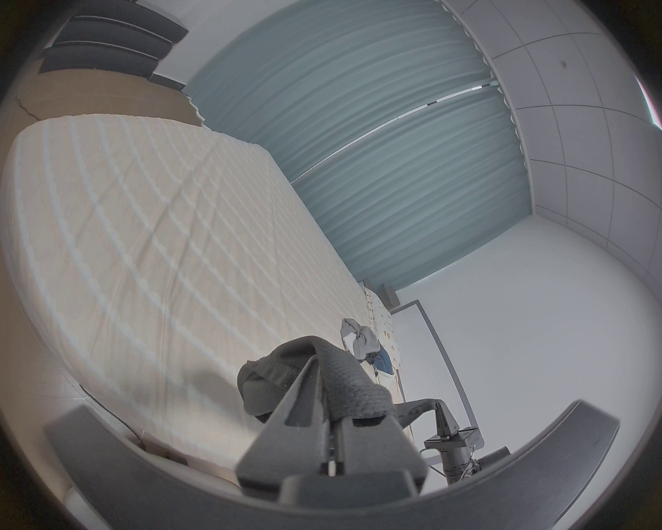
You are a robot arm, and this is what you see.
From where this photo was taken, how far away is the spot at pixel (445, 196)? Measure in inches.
The spot at pixel (445, 196) sits about 61.0in away.
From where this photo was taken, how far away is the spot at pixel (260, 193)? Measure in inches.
The spot at pixel (260, 193) sits about 30.0in away.
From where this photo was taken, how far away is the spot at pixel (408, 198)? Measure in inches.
The spot at pixel (408, 198) sits about 62.5in away.
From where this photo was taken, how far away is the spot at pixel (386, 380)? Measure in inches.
The spot at pixel (386, 380) sits about 34.1in away.
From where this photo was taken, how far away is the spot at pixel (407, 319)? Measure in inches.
The spot at pixel (407, 319) sits about 66.4in away.
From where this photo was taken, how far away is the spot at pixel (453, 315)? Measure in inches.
The spot at pixel (453, 315) sits about 55.8in away.
